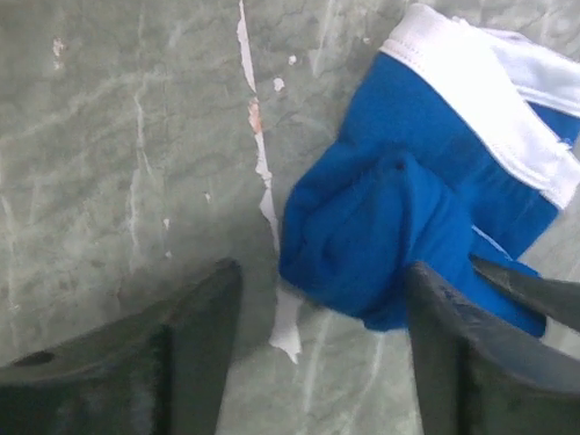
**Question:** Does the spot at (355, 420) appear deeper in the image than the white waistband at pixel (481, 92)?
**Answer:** Yes

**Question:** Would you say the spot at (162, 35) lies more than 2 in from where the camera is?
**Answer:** Yes

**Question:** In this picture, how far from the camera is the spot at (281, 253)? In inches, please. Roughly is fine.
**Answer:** 6

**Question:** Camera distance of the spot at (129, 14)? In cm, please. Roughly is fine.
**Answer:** 13

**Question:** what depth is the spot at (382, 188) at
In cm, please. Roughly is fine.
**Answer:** 14

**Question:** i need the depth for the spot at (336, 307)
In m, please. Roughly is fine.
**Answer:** 0.16

